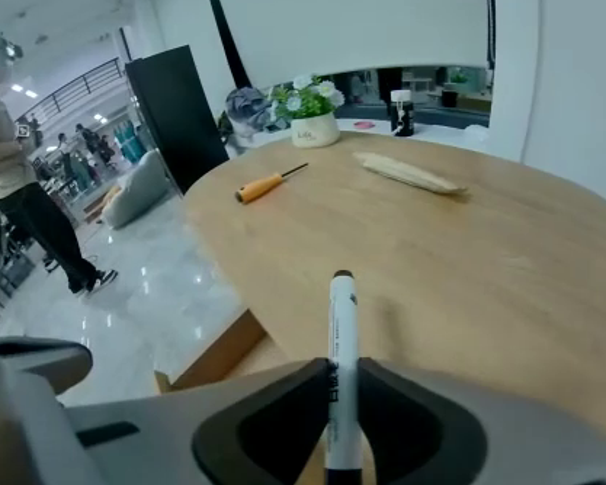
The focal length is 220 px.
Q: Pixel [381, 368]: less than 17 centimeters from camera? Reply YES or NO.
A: YES
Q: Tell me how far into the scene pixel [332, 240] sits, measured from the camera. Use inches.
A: 10.2 inches
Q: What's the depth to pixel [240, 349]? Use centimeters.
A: 29.0 centimeters
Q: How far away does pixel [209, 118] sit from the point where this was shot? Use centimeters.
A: 132.3 centimeters
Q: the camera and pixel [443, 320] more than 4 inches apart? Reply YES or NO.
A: YES
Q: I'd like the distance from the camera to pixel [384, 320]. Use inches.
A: 6.5 inches
